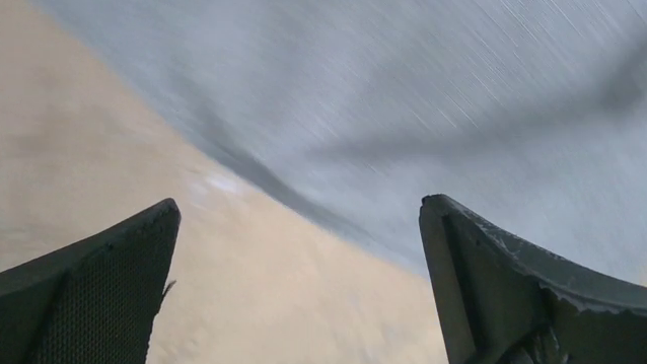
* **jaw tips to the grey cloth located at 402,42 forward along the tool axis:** 0.107 metres
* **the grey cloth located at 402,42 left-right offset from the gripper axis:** 0.046 metres to the right
